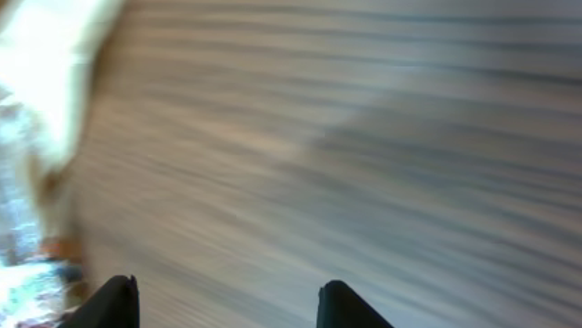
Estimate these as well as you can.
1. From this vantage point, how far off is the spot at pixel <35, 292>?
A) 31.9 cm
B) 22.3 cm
B) 22.3 cm
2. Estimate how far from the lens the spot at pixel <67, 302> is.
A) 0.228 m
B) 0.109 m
A) 0.228 m
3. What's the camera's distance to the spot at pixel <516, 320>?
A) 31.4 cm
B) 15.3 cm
B) 15.3 cm
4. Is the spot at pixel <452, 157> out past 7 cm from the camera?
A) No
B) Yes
B) Yes
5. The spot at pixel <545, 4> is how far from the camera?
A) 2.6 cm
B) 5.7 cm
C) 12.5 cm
C) 12.5 cm
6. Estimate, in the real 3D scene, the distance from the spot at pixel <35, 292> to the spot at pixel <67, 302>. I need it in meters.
0.017 m
